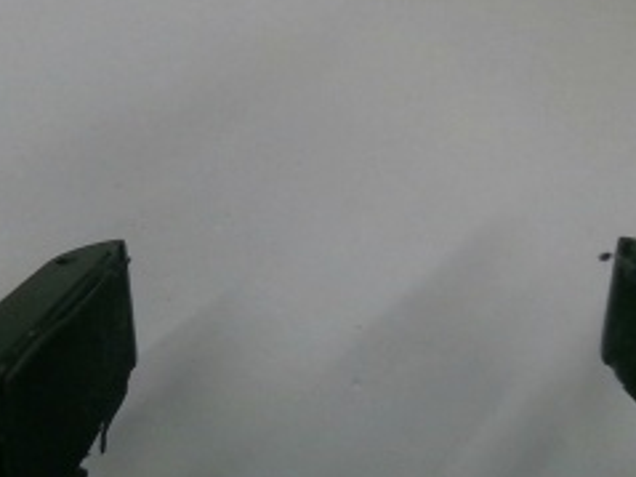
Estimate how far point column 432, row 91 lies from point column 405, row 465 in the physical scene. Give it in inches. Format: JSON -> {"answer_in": 3.6}
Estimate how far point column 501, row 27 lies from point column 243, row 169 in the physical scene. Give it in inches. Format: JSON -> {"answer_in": 3.4}
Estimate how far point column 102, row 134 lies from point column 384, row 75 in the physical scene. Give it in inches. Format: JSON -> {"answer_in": 2.9}
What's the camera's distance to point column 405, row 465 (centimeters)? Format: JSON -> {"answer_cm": 10.9}
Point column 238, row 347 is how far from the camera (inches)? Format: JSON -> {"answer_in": 4.6}
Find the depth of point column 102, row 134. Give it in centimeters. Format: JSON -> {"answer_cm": 14.0}
